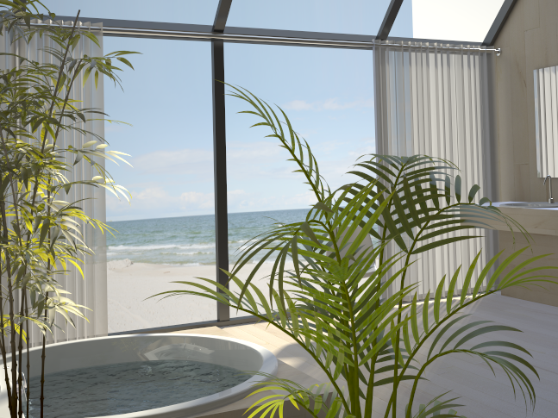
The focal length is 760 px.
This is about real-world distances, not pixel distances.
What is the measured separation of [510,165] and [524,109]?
19.6 inches

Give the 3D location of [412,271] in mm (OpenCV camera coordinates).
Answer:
(1065, 499, 6091)

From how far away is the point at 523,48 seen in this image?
6072 millimetres

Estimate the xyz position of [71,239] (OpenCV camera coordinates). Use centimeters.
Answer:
(-62, 9, 234)

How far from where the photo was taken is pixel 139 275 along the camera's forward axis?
1572 centimetres

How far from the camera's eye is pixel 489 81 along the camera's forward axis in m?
6.34

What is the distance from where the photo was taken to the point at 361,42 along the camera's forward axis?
579 cm

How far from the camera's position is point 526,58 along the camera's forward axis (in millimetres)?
6052

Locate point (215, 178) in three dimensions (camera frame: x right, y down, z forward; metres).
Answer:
(-0.46, -0.22, 5.54)

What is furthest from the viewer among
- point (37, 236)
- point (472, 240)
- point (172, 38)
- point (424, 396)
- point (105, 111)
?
point (105, 111)

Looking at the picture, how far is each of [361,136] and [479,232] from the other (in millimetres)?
10235

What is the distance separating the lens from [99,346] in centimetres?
459

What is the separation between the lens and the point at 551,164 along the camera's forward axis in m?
5.85

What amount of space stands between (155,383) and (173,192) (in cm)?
1184

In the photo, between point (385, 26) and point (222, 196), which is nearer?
point (222, 196)

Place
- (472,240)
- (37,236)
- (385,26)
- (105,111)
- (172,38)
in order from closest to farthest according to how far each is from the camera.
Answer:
(37,236), (172,38), (385,26), (472,240), (105,111)

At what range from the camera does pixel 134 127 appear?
51.0ft

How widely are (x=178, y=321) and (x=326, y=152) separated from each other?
463cm

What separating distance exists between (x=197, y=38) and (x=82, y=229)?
1.54 m

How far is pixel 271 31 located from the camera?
5.65m

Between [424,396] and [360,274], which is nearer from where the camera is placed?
[360,274]

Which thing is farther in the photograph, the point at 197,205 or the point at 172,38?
the point at 197,205

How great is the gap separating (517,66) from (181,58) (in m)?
10.5
